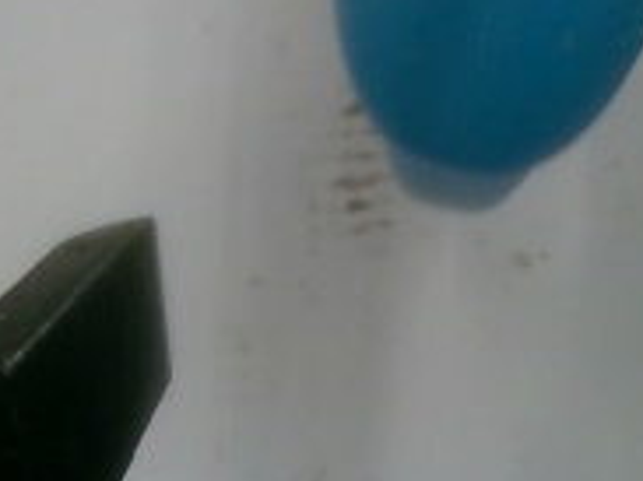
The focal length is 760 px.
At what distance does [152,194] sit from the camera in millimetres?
379

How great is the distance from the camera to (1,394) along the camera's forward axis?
0.226ft

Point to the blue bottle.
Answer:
[500,12]

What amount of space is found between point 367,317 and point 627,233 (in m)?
0.124

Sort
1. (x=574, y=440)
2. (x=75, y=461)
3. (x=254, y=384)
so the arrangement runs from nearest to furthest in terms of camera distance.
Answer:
(x=75, y=461) → (x=574, y=440) → (x=254, y=384)

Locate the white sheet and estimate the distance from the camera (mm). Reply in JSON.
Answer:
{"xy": [47, 29], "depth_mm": 392}

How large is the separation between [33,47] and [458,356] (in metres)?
0.262

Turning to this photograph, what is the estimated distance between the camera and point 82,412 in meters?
0.082

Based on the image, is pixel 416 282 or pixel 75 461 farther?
pixel 416 282

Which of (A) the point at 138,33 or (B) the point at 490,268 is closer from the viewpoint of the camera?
(B) the point at 490,268

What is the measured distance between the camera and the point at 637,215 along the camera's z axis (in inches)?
13.16

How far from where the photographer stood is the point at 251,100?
1.215 ft

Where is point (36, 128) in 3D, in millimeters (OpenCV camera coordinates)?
(-143, -57, 392)

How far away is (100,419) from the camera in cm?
8.6

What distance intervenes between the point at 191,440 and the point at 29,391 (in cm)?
31.3

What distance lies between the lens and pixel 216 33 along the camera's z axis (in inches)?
14.76

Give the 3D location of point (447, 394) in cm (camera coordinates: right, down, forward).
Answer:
(5.9, 7.1, 34.9)

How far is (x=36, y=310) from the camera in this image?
0.259ft

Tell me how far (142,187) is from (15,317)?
310mm
